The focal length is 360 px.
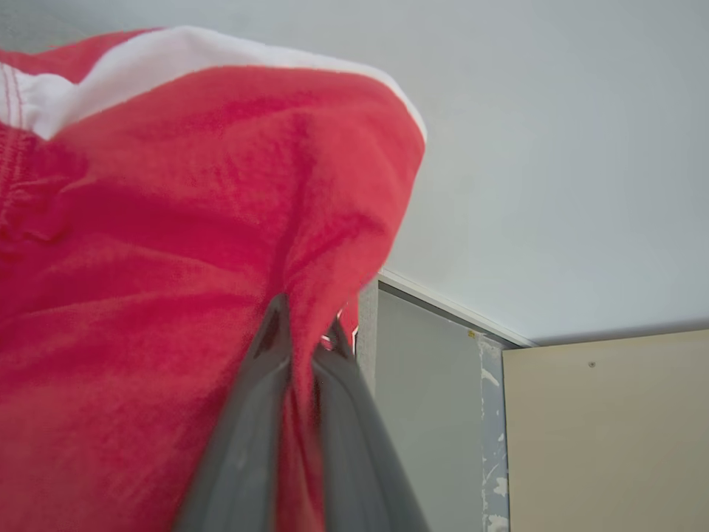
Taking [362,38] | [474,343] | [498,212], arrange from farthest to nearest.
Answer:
[474,343], [498,212], [362,38]

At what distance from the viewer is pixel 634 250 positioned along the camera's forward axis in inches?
21.56

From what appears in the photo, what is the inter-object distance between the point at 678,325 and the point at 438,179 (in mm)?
624

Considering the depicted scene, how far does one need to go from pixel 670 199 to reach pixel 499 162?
21.4cm

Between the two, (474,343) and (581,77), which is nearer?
(581,77)

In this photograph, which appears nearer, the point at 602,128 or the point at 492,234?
the point at 602,128

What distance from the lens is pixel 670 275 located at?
59.2 centimetres

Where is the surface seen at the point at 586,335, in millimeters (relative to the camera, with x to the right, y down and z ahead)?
(498, 150, 816)

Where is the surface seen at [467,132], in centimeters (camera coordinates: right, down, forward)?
(11.7, -13.9, 40.4)

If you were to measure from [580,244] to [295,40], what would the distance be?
463 millimetres

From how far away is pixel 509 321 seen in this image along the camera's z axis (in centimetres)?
77.8

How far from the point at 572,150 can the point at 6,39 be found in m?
0.478

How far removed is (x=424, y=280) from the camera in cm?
66.8

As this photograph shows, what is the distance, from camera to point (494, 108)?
0.378 metres

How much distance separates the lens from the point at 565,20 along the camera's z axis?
30.9 cm

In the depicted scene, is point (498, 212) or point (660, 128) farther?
point (498, 212)

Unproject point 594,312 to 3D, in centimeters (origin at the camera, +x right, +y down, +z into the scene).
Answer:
(45.1, 8.9, 71.9)

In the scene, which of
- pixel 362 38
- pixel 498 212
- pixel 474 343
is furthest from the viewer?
pixel 474 343

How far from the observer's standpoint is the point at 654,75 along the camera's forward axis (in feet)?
1.115

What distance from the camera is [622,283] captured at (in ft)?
2.057

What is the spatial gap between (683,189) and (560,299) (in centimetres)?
28.0

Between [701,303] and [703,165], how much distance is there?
14.58 inches

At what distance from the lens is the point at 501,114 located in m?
0.385
